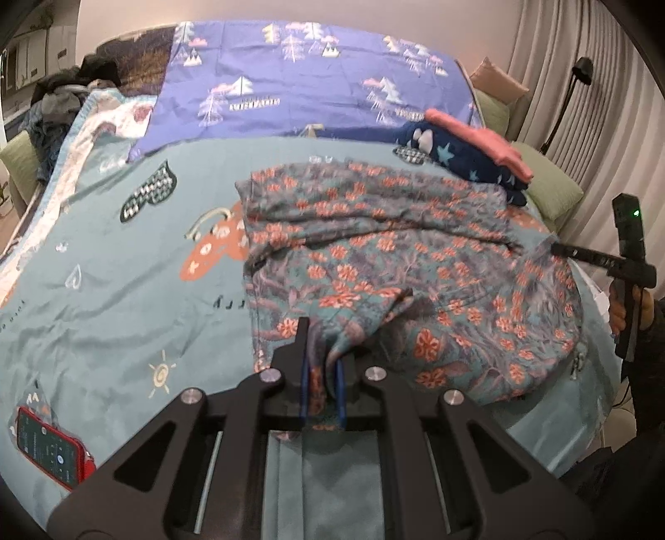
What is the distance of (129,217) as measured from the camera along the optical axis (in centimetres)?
39.5

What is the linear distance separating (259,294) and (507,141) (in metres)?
1.828

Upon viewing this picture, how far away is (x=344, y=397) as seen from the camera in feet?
0.228

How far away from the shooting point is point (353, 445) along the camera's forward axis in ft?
0.466

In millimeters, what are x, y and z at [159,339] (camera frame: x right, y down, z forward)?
(-175, 83, 228)

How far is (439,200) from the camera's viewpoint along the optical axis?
348 millimetres

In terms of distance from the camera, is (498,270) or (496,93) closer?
(498,270)

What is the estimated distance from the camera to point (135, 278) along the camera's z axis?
29.8cm

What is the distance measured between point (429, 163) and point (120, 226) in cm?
67.0

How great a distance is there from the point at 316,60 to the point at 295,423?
3.854 ft

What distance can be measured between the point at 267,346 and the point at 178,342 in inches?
4.50

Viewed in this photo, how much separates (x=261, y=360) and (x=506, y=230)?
1.265ft

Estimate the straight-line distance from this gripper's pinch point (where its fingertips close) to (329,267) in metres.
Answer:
0.122

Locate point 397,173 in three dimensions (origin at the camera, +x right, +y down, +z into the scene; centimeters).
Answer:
(11.7, -13.7, 36.4)

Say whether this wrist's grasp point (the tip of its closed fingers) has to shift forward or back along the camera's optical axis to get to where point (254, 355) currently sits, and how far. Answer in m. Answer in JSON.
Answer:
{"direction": "forward", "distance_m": 0.065}

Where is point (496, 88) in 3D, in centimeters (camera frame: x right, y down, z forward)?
(105.9, -105.6, 100.3)

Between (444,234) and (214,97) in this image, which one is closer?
(444,234)

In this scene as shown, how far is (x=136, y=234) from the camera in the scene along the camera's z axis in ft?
1.187

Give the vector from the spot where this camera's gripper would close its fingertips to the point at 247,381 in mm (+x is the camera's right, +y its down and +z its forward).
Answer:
(-23, 2, -59)

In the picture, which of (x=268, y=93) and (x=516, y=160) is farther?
(x=268, y=93)

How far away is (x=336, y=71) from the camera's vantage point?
0.832 meters

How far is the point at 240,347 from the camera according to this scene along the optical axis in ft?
0.676

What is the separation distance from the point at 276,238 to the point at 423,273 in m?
0.154

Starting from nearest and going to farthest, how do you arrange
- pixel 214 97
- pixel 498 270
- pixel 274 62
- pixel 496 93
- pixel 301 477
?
pixel 301 477 → pixel 498 270 → pixel 214 97 → pixel 274 62 → pixel 496 93

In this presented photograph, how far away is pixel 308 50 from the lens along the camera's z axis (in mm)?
827

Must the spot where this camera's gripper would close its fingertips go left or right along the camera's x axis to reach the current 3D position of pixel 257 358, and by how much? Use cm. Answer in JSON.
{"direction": "left", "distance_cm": 4.9}

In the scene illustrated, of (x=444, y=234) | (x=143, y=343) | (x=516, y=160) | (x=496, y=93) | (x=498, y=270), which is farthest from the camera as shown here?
(x=496, y=93)
